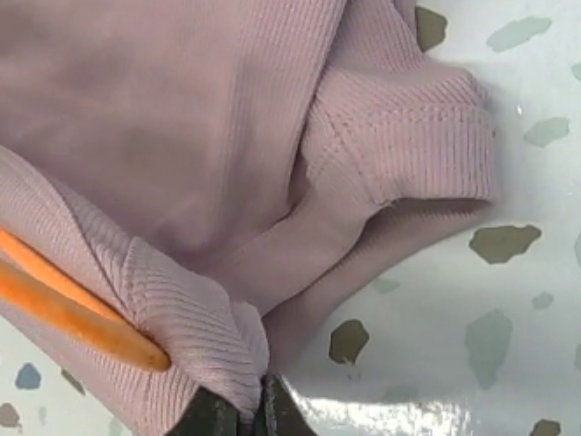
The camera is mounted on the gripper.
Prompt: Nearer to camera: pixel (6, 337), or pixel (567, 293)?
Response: Pixel (567, 293)

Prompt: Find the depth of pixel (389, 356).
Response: 8.3 inches

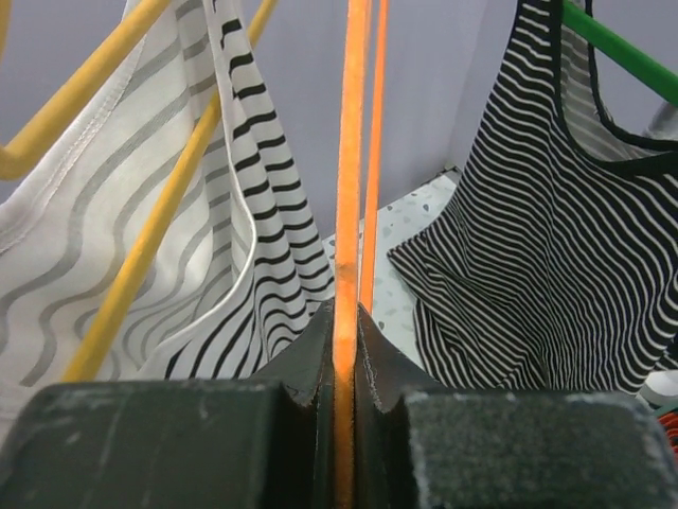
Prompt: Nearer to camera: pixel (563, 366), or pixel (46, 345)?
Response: Pixel (46, 345)

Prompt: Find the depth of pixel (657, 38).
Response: 13.9 inches

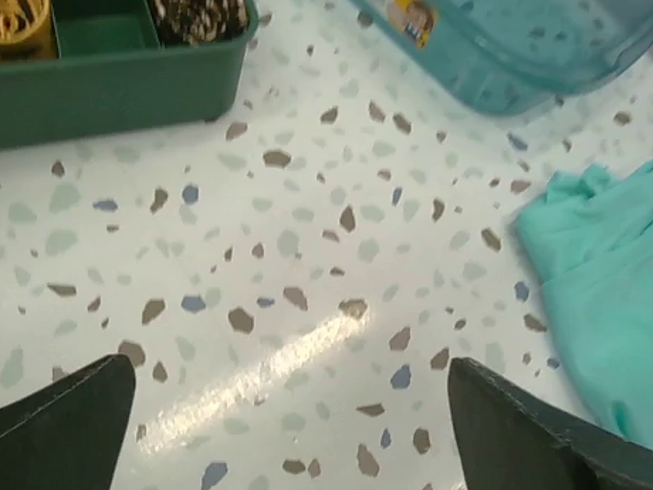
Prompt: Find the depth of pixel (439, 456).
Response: 13.7 inches

